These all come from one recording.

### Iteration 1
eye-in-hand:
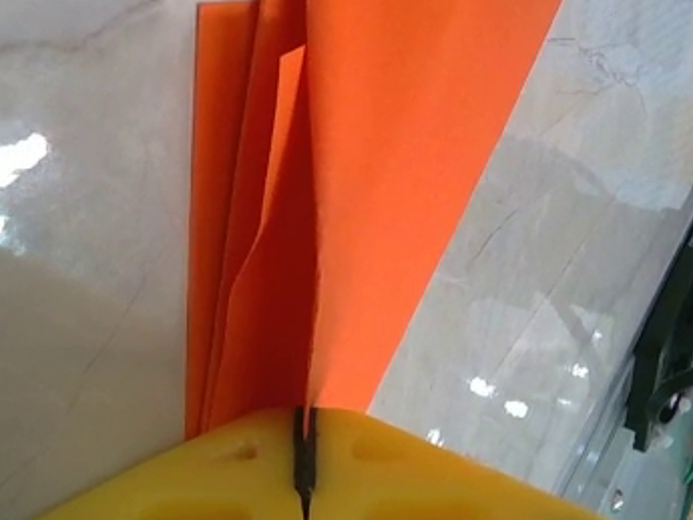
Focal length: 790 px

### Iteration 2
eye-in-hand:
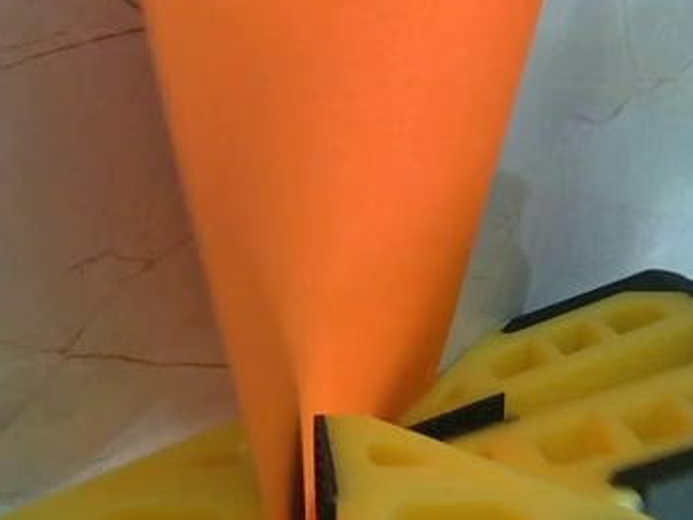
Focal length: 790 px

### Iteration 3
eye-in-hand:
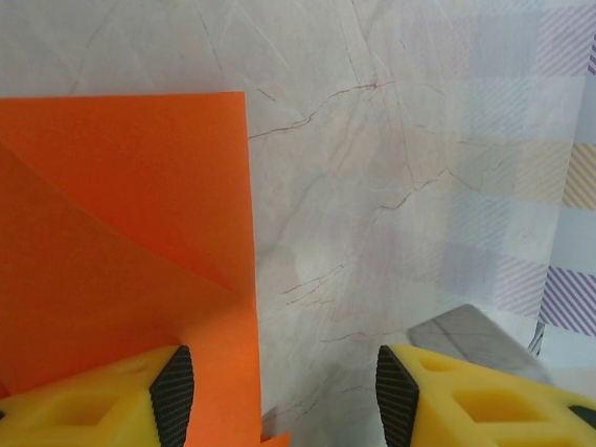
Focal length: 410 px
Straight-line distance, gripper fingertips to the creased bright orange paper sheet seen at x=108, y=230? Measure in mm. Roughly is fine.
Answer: 48
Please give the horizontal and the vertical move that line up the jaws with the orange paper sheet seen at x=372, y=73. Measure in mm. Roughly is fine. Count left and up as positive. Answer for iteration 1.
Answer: [-8, +40]
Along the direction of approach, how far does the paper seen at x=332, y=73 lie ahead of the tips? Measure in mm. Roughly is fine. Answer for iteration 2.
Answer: 33
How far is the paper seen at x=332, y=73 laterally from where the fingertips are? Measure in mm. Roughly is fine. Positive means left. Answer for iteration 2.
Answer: -4
